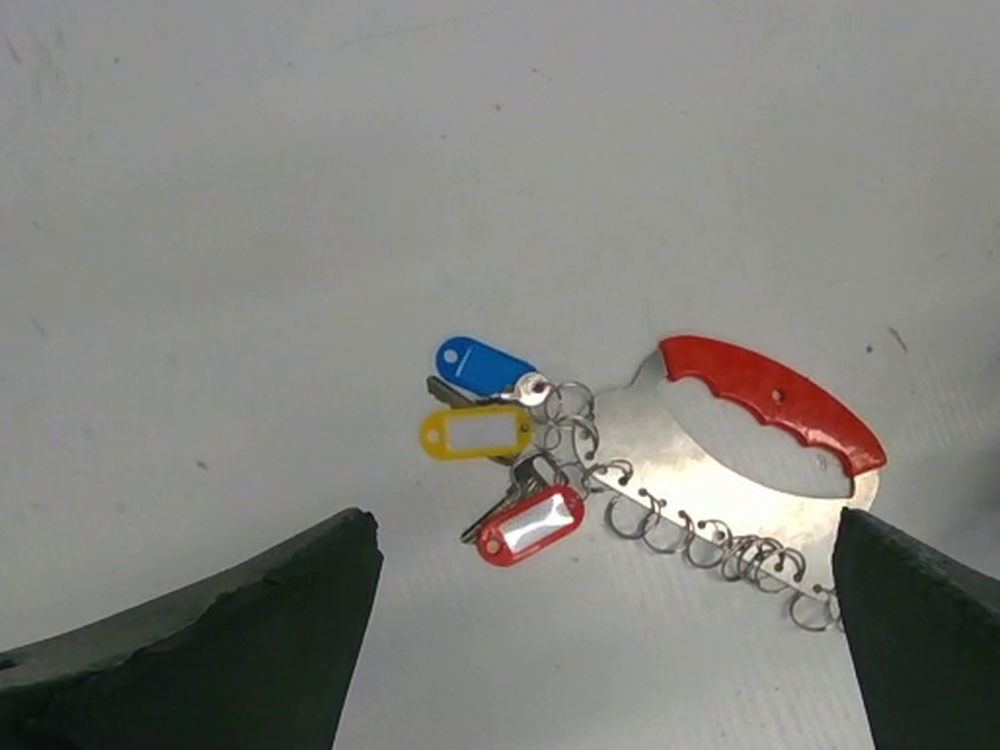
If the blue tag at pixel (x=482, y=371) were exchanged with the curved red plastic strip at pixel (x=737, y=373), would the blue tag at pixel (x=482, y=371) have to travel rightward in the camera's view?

yes

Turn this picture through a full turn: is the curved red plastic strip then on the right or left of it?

right

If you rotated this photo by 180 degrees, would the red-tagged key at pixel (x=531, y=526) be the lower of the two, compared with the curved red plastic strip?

no

